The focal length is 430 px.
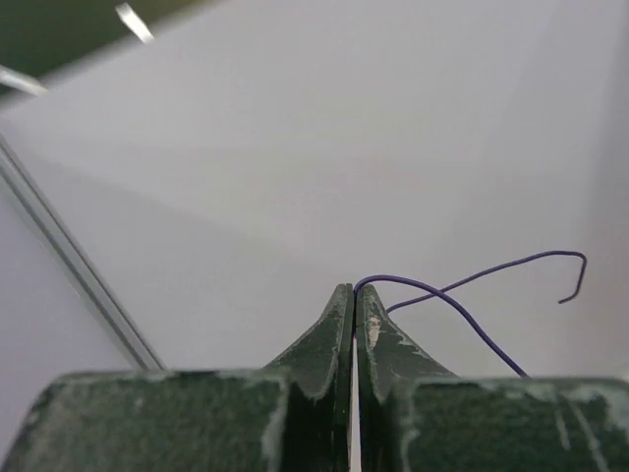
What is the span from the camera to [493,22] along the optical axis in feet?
2.25

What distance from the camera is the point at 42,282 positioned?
679mm

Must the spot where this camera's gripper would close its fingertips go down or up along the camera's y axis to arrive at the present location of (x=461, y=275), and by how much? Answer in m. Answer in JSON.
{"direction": "down", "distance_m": 0.053}

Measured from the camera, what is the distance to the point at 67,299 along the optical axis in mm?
685

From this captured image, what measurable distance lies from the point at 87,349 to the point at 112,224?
19.7cm

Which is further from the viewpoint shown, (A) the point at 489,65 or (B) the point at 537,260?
(B) the point at 537,260

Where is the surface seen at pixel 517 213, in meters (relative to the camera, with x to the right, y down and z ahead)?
(0.368, -0.040, 0.733)

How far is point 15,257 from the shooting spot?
67.2 centimetres

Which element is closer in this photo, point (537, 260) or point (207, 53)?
point (207, 53)

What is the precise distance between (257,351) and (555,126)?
25.97 inches

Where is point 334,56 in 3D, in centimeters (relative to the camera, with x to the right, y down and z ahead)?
(3.4, -28.9, 68.4)

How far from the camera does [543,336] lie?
767 millimetres

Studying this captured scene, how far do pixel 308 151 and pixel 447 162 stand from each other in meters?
0.24

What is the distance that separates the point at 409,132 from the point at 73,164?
20.81 inches

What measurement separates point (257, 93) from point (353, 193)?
0.720ft

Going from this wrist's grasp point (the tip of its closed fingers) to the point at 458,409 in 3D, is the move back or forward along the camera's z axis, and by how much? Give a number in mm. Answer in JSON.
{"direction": "back", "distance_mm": 118}

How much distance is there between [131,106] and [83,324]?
13.50 inches

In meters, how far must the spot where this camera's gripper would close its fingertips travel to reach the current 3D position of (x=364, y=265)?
0.59

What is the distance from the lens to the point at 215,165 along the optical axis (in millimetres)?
697

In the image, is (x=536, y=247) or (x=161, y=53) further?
(x=536, y=247)

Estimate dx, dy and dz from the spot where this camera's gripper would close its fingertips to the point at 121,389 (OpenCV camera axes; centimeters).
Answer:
(-3.0, -0.7, -11.4)

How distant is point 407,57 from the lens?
68.9cm

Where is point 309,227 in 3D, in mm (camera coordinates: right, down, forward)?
(-7, -14, 719)

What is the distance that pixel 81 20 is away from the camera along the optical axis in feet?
3.84

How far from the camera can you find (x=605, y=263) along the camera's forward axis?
2.472ft
